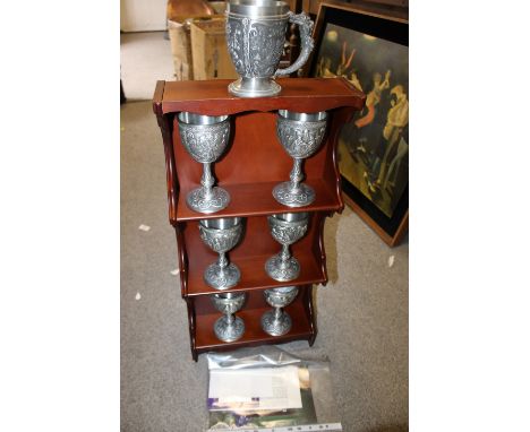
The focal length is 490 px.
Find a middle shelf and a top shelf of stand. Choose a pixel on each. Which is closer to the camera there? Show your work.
Middle shelf: pixel (251, 256), depth: about 100.6 cm
Top shelf of stand: pixel (232, 105), depth: about 72.6 cm
Depths: 72.6 < 100.6
Closer: top shelf of stand
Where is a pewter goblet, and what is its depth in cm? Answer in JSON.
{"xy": [205, 153], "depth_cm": 77.0}
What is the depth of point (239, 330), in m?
1.062
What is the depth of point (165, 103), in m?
0.712
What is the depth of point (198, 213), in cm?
80.6
